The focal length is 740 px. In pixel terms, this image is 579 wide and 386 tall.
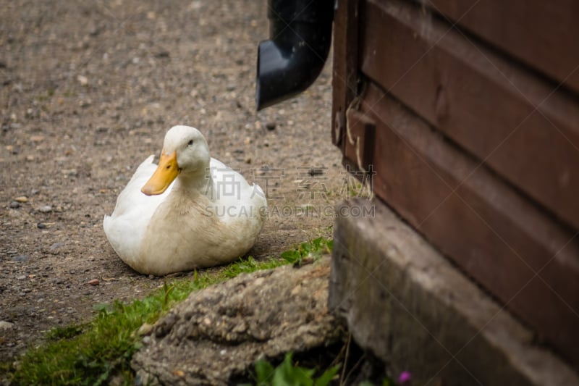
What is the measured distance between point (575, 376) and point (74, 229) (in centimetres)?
414

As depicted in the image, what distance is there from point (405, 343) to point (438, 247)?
36 cm

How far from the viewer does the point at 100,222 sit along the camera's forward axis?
5.57 meters

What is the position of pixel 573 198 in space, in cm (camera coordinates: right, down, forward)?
(75, 1, 195)

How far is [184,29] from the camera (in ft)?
31.6

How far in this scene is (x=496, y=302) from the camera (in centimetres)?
236

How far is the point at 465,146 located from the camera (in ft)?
7.89

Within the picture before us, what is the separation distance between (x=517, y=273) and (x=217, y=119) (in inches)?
215

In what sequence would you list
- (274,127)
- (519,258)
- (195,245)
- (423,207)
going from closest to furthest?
(519,258), (423,207), (195,245), (274,127)

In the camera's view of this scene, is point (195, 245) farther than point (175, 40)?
No

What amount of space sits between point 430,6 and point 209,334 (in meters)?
1.71

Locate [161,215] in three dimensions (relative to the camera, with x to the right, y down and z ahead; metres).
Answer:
(-0.80, 0.14, 4.68)

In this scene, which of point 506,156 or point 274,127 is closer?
point 506,156

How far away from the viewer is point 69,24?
31.9 feet

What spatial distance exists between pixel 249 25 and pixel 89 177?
4.00 meters

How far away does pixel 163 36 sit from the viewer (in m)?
9.41

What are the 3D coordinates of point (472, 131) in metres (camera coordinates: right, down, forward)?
(0.58, -0.20, 2.36)

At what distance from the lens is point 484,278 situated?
2393 mm

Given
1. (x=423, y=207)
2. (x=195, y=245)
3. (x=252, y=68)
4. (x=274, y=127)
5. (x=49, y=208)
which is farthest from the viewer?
(x=252, y=68)

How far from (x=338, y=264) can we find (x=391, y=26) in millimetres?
980

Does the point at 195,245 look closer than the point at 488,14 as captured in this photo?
No

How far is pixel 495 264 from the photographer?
91.3 inches

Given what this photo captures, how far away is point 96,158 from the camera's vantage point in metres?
6.69
